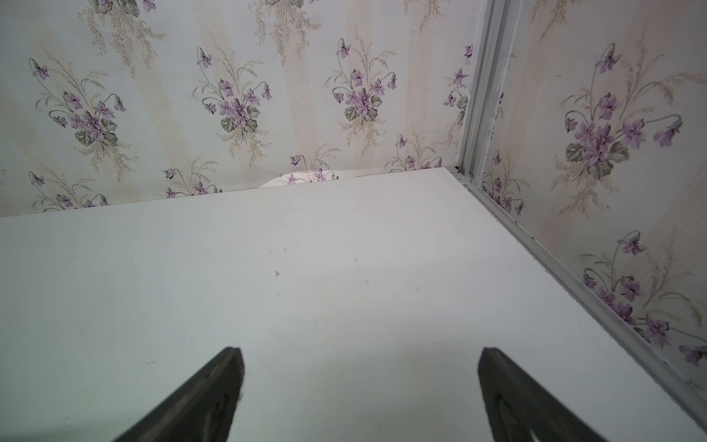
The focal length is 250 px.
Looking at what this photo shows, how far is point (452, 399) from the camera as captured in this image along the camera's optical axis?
0.181 m

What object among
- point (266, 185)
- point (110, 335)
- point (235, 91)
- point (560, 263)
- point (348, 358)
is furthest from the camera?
point (266, 185)

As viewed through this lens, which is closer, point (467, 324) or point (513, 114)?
point (467, 324)

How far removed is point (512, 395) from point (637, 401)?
193 mm

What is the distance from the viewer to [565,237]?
1.103 ft

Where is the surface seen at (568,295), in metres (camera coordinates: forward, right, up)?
(0.245, 0.212, -0.069)

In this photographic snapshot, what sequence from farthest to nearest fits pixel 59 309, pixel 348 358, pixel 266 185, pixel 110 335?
pixel 266 185, pixel 59 309, pixel 110 335, pixel 348 358

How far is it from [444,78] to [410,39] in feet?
0.288

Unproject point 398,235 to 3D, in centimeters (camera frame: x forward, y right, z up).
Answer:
(32.7, 5.8, -1.8)

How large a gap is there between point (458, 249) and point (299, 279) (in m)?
0.192

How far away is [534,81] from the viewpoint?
1.186ft

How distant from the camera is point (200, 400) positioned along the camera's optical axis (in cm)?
7.4

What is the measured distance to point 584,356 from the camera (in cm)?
19.9

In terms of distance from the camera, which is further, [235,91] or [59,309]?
[235,91]

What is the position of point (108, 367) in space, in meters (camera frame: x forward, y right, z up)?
(0.208, -0.208, -0.115)

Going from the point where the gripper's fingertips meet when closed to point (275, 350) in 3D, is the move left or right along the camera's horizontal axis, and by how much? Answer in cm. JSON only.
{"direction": "left", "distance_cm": 6.9}

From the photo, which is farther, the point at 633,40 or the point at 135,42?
the point at 135,42

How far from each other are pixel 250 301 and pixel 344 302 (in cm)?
9.7

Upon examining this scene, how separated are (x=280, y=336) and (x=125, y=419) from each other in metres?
0.114

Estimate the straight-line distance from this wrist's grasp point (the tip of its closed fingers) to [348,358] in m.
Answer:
0.125

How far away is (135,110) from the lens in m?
0.398

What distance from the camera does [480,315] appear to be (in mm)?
232

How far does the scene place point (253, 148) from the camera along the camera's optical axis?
0.451 m

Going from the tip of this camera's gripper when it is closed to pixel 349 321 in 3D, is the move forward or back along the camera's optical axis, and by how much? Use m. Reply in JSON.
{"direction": "forward", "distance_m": 0.137}

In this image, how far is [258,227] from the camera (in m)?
0.353

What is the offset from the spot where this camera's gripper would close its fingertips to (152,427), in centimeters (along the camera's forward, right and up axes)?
(-3.1, -5.3, 0.0)

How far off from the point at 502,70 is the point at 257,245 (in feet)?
1.523
